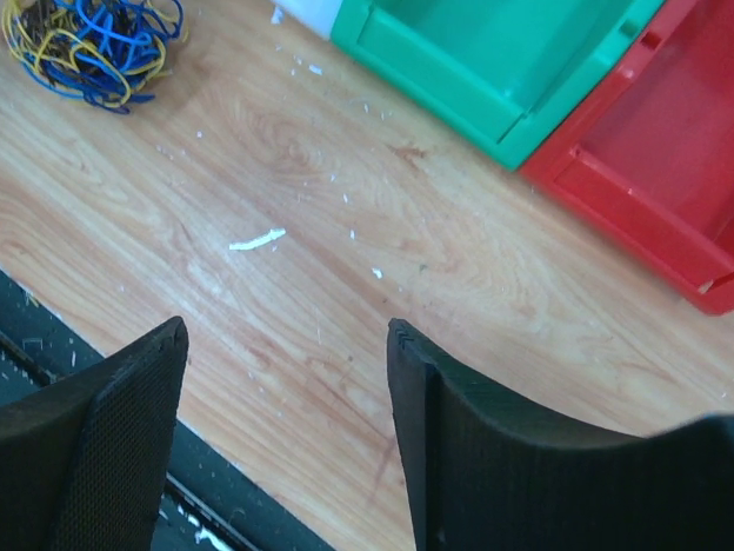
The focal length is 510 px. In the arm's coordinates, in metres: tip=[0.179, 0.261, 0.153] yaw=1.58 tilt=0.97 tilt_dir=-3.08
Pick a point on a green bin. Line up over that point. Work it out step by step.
Green bin: pixel (496, 58)
Spot straight below the gripper: (317, 325)
Error right in the image ≈ 0.103 m
Error up in the image ≈ 0.152 m
Image right, in the arm's axes = (cos(yaw), sin(yaw)) = (cos(1.58), sin(1.58)) = (-0.009, 1.000)
Image up, in the arm's axes = (-sin(yaw), cos(yaw)) = (-1.000, -0.009)
Move = error right × image right + error up × image up = 0.103 × (-0.009, 1.000) + 0.152 × (-1.000, -0.009) = (-0.153, 0.102) m
New position = tip + move = (0.179, 0.261) + (-0.153, 0.102) = (0.026, 0.363) m
Distance to move = √((-0.153)² + 0.102²) = 0.184 m
Lined up to begin with (within 0.02 m)? 0.184 ≥ 0.02, so no
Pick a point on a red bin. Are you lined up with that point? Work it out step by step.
Red bin: pixel (708, 163)
Spot straight below the gripper: (317, 325)
Error right in the image ≈ 0.215 m
Error up in the image ≈ 0.089 m
Image right, in the arm's axes = (cos(yaw), sin(yaw)) = (cos(1.58), sin(1.58)) = (-0.009, 1.000)
Image up, in the arm's axes = (-sin(yaw), cos(yaw)) = (-1.000, -0.009)
Move = error right × image right + error up × image up = 0.215 × (-0.009, 1.000) + 0.089 × (-1.000, -0.009) = (-0.091, 0.214) m
New position = tip + move = (0.179, 0.261) + (-0.091, 0.214) = (0.088, 0.475) m
Distance to move = √((-0.091)² + 0.214²) = 0.233 m
Lined up (within 0.02 m)? 0.233 ≥ 0.02, so no
